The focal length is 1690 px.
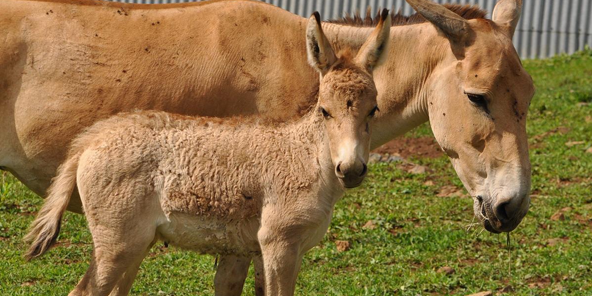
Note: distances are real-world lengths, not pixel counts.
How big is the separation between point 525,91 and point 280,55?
174cm

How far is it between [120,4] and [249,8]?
3.08 ft

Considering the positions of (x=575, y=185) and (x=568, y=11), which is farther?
(x=568, y=11)

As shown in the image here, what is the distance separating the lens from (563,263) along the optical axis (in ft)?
54.4

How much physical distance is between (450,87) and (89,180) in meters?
2.60

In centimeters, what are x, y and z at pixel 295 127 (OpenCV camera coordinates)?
(0, -13, 1068)

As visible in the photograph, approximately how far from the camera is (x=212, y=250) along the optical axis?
10.5 m

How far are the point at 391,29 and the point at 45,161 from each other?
266 cm

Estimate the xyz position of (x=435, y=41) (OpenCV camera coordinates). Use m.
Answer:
(0.97, -0.73, 11.69)

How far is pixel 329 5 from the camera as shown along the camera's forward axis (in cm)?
3466

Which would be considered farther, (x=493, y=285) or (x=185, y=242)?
(x=493, y=285)

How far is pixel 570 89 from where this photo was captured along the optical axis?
28.8 m

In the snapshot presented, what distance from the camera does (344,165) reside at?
941 centimetres

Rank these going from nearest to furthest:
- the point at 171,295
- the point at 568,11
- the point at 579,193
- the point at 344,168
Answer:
the point at 344,168, the point at 171,295, the point at 579,193, the point at 568,11

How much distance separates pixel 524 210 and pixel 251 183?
1.71 m

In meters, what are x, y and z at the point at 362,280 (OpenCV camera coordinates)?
(0.63, 1.25, 15.98)

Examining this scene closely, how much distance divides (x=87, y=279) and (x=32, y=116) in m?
1.45

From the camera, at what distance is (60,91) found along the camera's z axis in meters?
11.3

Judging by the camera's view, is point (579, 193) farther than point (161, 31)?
Yes

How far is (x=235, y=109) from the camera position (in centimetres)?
1143

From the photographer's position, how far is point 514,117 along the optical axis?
1069 cm

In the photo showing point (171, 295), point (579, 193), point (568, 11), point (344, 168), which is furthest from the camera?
point (568, 11)

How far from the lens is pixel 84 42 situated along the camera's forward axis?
1151 centimetres
